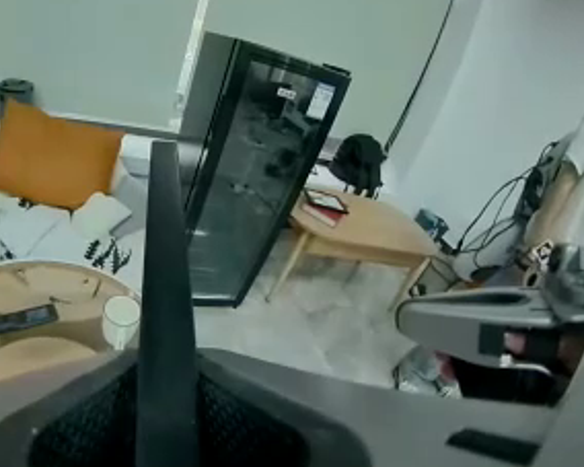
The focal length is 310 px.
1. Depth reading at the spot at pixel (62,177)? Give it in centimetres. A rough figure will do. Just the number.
95
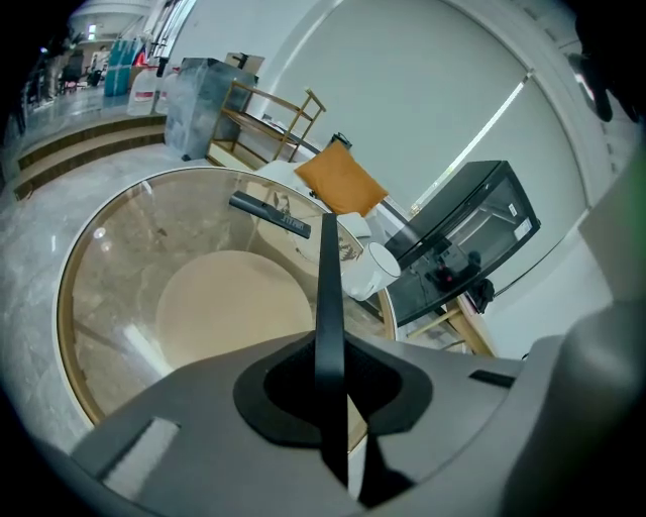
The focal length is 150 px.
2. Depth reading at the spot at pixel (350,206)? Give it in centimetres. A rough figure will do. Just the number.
92
